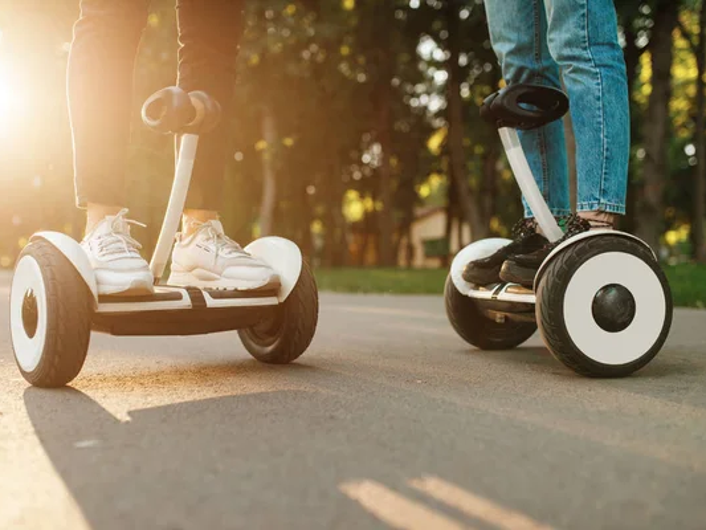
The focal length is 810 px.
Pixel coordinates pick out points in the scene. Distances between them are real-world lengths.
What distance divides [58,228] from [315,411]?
139ft

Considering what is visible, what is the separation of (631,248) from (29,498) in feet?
6.36

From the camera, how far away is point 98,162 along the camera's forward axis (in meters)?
2.79

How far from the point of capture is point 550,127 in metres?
3.37

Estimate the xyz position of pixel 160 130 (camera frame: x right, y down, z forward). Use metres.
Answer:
(-0.70, -0.49, 2.93)

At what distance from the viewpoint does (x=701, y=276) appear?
9.53 metres

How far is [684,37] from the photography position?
2177cm

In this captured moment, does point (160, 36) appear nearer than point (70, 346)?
No

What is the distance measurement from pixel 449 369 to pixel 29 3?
3.61 m

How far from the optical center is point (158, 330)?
264 centimetres

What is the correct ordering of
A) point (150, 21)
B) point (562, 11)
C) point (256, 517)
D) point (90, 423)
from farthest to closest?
point (150, 21) > point (562, 11) > point (90, 423) > point (256, 517)

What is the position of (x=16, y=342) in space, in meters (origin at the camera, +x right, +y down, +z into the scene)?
(-1.12, 0.26, 2.66)

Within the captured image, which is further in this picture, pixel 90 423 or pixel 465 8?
pixel 465 8

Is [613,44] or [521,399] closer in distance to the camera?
[521,399]

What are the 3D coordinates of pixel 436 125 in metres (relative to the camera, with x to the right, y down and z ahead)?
(2.61, -4.38, 25.29)

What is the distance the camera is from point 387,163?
21852 mm

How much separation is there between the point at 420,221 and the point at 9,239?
36.6 meters

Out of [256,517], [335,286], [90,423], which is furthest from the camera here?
[335,286]

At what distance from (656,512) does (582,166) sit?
1.76m

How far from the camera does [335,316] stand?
6088 millimetres

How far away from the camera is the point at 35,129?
1568cm

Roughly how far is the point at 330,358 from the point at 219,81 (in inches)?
47.4

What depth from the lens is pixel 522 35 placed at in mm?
3241
